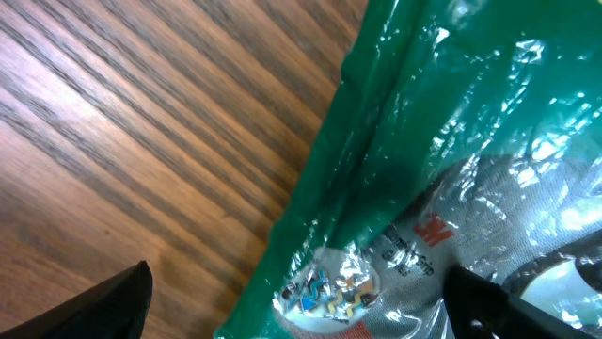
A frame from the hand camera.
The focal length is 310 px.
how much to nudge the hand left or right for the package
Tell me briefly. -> Around 0.043 metres to the right.
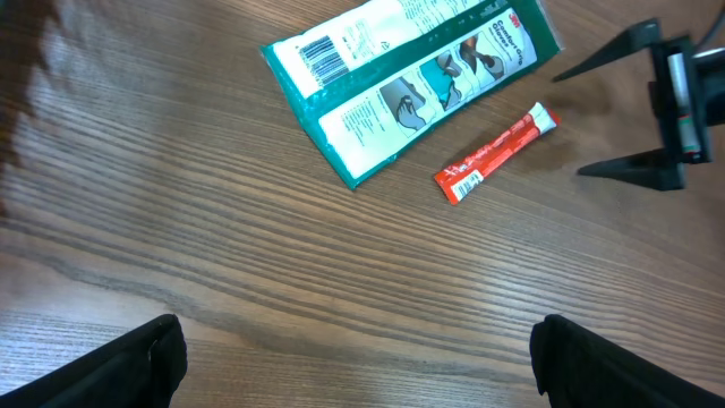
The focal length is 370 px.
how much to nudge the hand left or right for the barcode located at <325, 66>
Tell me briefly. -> Around 0.032 metres to the left.
